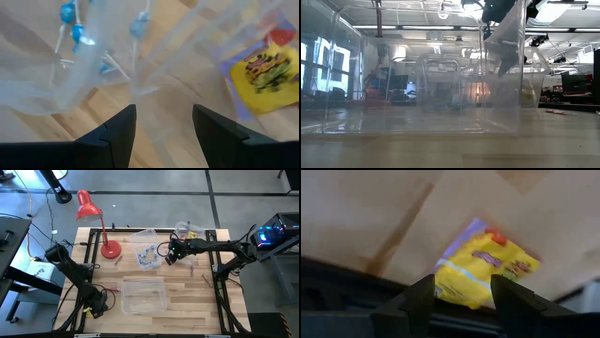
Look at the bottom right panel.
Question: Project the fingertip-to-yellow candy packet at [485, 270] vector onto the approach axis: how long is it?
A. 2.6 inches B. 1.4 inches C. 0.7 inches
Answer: C.

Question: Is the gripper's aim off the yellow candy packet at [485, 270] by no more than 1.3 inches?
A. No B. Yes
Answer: B.

